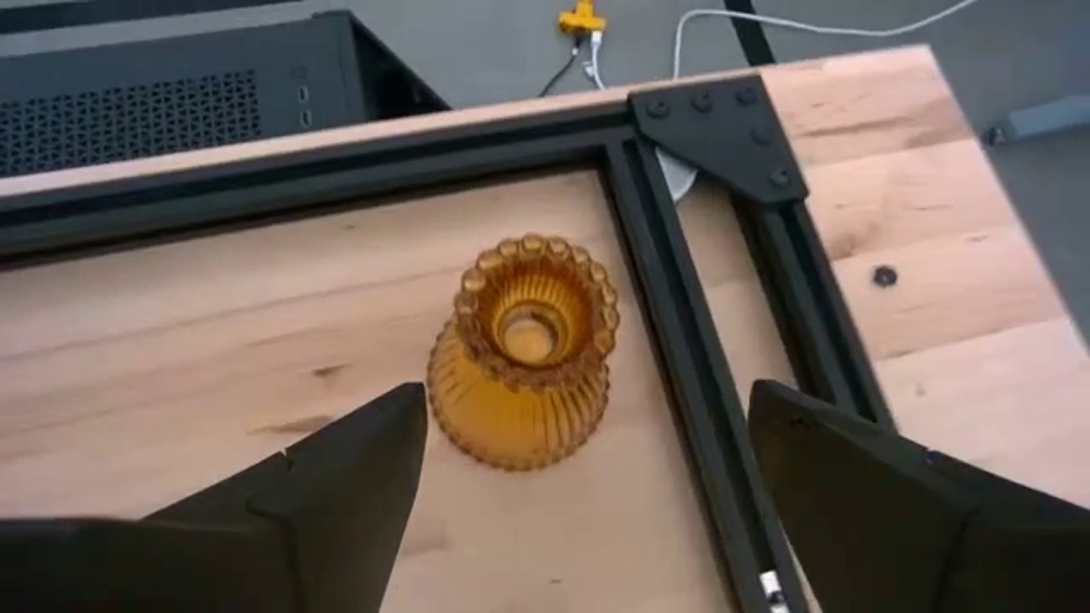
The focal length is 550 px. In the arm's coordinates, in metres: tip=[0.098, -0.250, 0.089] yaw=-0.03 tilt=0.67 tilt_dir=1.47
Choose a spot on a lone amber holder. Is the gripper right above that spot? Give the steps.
Lone amber holder: pixel (520, 355)
Going straight down, the gripper lands at: (559, 436)
Gap right in the picture: about -0.014 m
Gap up in the picture: about 0.015 m
Picture right, in the arm's axes = (cos(yaw), sin(yaw)) = (cos(-0.03), sin(-0.03)) = (1.000, -0.030)
Picture up, in the arm's axes = (-sin(yaw), cos(yaw)) = (0.030, 1.000)
Move = gap right * picture right + gap up * picture up = -0.014 * (1.000, -0.030) + 0.015 * (0.030, 1.000) = (-0.014, 0.015) m
New position = tip + move = (0.098, -0.250) + (-0.014, 0.015) = (0.084, -0.235) m
Length of the move = sqrt((-0.014)^2 + 0.015^2) = 0.021 m
Lined up (within 0.02 m)? 0.021 >= 0.02, so no
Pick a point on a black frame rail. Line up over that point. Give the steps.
Black frame rail: pixel (682, 365)
Going straight down, the gripper lands at: (559, 436)
Gap right in the picture: about 0.046 m
Gap up in the picture: about 0.026 m
Picture right, in the arm's axes = (cos(yaw), sin(yaw)) = (cos(-0.03), sin(-0.03)) = (1.000, -0.030)
Picture up, in the arm's axes = (-sin(yaw), cos(yaw)) = (0.030, 1.000)
Move = gap right * picture right + gap up * picture up = 0.046 * (1.000, -0.030) + 0.026 * (0.030, 1.000) = (0.047, 0.025) m
New position = tip + move = (0.098, -0.250) + (0.047, 0.025) = (0.145, -0.225) m
Length of the move = sqrt(0.047^2 + 0.025^2) = 0.053 m
Lined up before the move (within 0.02 m)? 0.053 >= 0.02, so no
